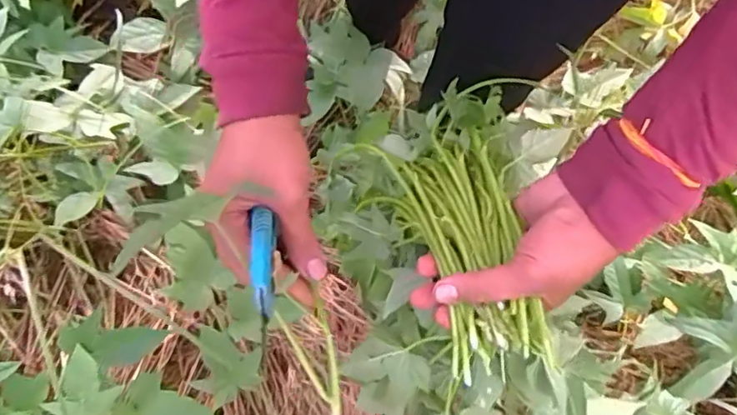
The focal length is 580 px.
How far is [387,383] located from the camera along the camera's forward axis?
0.427 m

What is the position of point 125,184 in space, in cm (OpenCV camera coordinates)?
(-32.2, -3.0, 77.3)

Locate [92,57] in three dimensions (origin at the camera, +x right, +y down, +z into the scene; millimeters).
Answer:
(-442, -239, 932)

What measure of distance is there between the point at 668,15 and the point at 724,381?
680mm

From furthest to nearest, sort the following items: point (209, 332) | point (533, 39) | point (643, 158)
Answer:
point (209, 332) → point (533, 39) → point (643, 158)

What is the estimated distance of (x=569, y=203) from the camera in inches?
14.66

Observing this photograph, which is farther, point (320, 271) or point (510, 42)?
point (510, 42)

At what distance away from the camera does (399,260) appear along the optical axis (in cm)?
49.9

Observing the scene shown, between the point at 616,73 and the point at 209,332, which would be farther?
the point at 616,73

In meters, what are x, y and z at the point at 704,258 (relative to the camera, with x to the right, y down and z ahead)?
(0.422, 0.064, 0.732)

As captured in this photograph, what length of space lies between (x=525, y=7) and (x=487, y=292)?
11.43 inches

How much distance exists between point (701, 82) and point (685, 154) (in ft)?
0.135

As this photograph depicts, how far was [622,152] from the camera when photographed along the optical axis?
0.358 metres

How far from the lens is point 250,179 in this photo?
35.7 cm

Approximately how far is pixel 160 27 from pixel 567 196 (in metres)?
0.714

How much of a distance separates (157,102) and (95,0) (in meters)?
0.390

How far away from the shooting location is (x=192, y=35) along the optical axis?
889 millimetres

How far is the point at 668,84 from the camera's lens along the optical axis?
0.339m

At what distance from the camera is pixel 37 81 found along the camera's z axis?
84.0 centimetres

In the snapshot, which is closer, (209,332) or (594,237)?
(594,237)

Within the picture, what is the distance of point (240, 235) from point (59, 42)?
747 millimetres

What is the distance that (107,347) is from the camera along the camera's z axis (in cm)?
65.4

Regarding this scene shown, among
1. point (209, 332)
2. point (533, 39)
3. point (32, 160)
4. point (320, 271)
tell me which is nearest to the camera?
point (320, 271)
